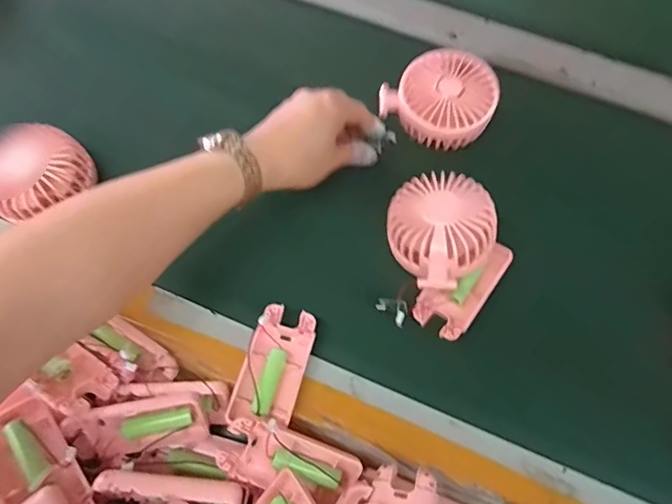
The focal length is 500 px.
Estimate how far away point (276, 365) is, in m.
0.37
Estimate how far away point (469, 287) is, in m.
0.41
